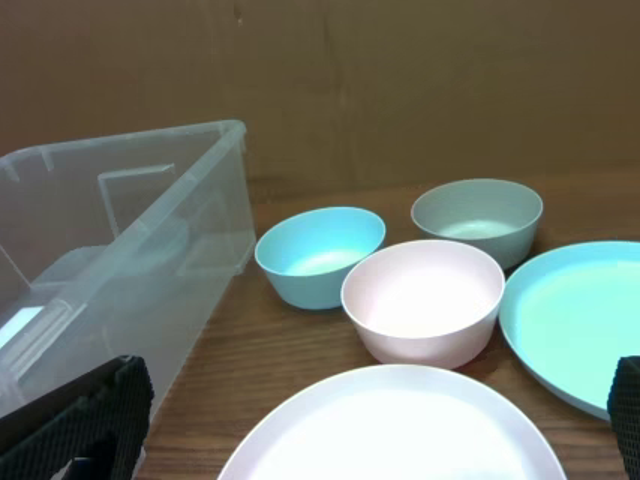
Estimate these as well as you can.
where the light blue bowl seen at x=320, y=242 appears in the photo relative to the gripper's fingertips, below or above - above
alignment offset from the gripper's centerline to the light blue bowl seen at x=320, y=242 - left 5.7 cm and down 16.8 cm
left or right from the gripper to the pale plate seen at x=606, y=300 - right
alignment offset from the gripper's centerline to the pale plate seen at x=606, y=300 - right 17.9 cm and down 15.0 cm
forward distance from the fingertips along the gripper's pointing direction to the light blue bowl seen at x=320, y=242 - 36.8 cm
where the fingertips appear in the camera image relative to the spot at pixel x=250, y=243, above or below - below
